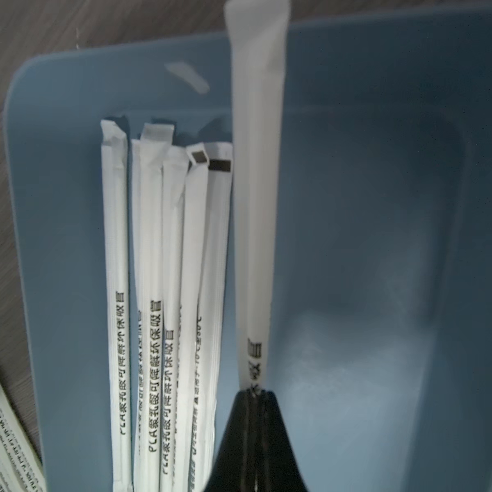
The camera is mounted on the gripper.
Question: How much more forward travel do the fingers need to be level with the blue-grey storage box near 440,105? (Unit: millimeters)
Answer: 38mm

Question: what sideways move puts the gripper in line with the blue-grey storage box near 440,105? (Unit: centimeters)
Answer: Right: 5.7cm

